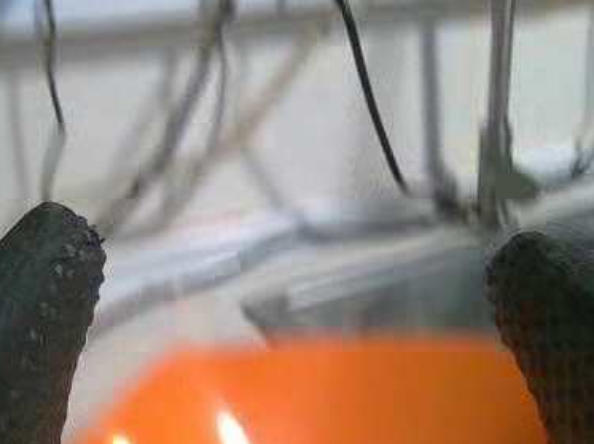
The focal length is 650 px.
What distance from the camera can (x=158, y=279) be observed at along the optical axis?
1.589 feet

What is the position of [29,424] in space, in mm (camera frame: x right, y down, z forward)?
(-30, 23, 69)

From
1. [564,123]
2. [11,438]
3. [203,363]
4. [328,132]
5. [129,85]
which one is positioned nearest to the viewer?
[11,438]

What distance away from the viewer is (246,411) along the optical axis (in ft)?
0.90

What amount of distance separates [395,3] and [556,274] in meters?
0.50

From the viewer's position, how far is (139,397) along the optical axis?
256 millimetres

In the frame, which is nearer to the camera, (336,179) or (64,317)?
(64,317)

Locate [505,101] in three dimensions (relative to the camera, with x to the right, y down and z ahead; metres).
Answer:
(0.173, -0.101, 0.546)

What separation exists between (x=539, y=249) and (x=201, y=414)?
20.7 cm

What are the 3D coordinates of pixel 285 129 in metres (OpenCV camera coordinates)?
(-0.010, -0.076, 0.529)

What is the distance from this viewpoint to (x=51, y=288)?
79 mm

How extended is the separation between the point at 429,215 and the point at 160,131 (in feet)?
0.86

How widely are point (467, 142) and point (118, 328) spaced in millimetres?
372

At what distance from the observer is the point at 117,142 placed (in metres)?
0.46

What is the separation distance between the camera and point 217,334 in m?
0.43

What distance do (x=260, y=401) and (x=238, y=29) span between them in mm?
305

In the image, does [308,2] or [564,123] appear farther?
[564,123]

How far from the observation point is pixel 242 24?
0.48m

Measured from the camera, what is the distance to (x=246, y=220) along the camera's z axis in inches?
20.92

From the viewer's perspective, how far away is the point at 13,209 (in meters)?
0.43

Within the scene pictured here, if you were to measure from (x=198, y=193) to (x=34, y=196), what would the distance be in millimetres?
127

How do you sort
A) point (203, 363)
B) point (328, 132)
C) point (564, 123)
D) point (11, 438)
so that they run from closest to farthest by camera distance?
point (11, 438) → point (203, 363) → point (328, 132) → point (564, 123)

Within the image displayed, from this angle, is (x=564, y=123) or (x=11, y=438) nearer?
(x=11, y=438)
